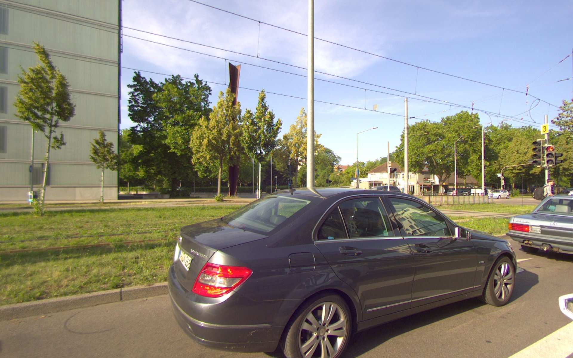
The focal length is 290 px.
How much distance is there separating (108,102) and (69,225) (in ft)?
90.0

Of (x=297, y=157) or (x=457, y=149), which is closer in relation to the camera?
(x=297, y=157)

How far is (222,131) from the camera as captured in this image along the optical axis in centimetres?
2838

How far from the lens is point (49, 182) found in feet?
95.9

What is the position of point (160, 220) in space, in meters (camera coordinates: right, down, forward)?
(-4.80, 1.43, 11.01)

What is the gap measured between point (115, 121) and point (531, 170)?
69.3 m

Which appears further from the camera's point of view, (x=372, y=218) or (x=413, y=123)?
(x=413, y=123)

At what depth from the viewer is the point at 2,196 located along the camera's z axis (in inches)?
1084

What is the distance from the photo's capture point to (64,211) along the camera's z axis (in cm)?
1336

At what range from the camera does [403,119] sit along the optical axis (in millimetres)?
26123

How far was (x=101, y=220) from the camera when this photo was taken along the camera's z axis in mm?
11090

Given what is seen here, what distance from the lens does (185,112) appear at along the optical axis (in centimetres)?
3560

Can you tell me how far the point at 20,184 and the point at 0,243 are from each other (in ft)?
94.3

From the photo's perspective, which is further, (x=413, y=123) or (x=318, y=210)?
(x=413, y=123)

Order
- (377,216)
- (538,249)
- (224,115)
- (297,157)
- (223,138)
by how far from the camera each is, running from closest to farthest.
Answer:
(377,216)
(538,249)
(224,115)
(223,138)
(297,157)

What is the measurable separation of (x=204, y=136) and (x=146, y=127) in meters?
13.8

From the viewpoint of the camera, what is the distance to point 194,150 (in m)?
31.8

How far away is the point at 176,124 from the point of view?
34.9 meters

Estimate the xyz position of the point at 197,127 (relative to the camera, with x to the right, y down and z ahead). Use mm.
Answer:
(-9572, -5377, 30802)

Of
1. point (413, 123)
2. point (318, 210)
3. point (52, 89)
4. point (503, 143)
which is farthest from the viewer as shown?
point (503, 143)

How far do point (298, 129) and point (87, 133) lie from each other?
2284 centimetres

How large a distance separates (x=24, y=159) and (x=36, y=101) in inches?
895

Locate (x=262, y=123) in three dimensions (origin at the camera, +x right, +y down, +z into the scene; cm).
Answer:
(-144, -305, 1606)
